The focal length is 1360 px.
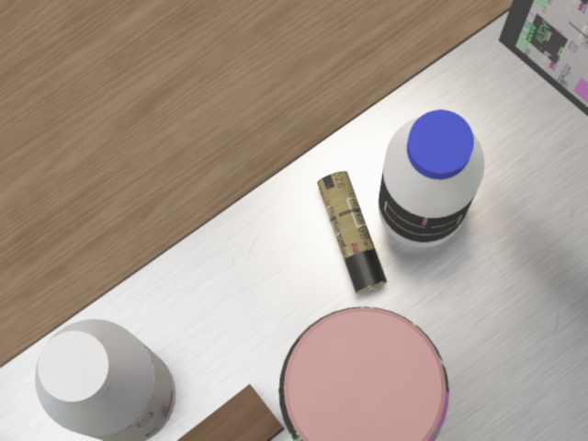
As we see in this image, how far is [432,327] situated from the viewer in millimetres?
734

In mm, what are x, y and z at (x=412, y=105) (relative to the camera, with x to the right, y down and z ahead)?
(66, -64, 760)

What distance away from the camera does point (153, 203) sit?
5.161 feet

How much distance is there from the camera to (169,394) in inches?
27.59

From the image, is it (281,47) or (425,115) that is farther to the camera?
(281,47)

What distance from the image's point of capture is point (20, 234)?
61.80 inches

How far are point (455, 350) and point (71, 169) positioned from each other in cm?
92.9

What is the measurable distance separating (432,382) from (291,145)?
969 millimetres

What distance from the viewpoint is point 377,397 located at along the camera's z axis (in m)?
0.63

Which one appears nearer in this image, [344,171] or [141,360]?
[141,360]

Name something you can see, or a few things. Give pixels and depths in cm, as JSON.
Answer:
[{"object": "bottle", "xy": [104, 382], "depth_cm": 57.7}]

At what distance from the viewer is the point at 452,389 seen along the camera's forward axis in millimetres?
727

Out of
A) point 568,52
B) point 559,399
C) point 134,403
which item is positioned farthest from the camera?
point 559,399

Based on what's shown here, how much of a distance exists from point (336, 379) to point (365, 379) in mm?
13

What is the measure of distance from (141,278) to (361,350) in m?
0.16

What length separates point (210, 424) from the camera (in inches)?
27.73

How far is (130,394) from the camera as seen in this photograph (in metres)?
0.61

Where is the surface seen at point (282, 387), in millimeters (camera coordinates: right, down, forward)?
(-5, 80, 649)
